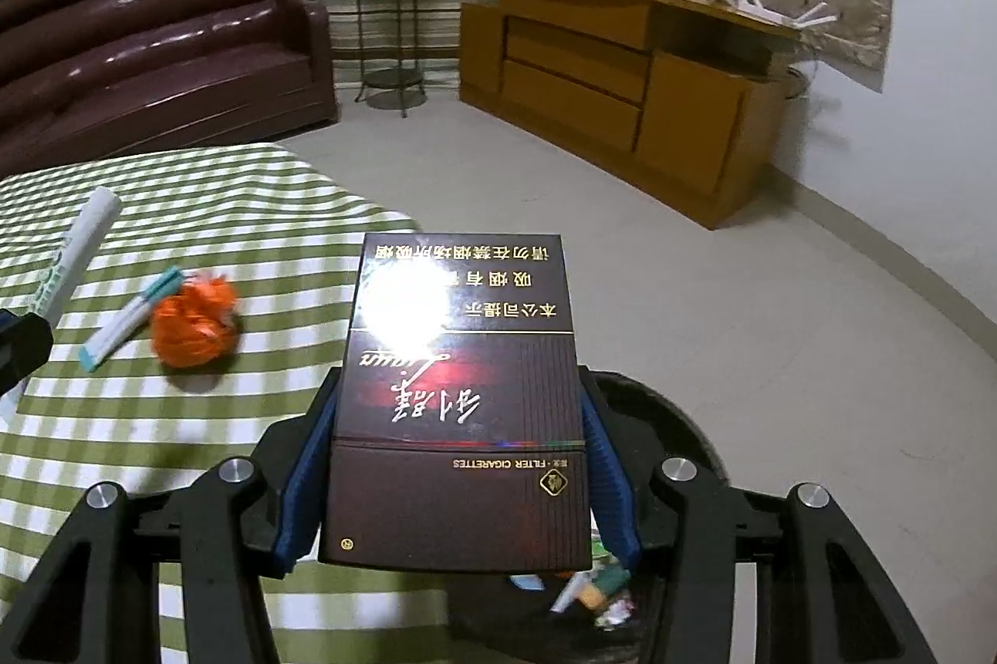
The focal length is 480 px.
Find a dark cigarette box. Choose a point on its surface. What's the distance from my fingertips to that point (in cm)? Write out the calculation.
Where the fingertips would meet: pixel (465, 394), depth ~ 12.9 cm
Dark cigarette box: pixel (457, 443), depth ~ 8.8 cm
Forward = object depth - fingertip depth = 8.8 - 12.9 = -4.1 cm
Right of the fingertips ~ -0.2 cm
Down from the fingertips ~ -0.2 cm
Straight-line distance = sqrt(forward**2 + right**2 + down**2) = sqrt((-4.1)**2 + (-0.2)**2 + (-0.2)**2) = 4.1 cm
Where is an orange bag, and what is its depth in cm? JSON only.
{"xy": [191, 324], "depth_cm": 19.8}
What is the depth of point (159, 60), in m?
1.61
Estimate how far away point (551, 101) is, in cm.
168.0
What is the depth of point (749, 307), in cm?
107.5
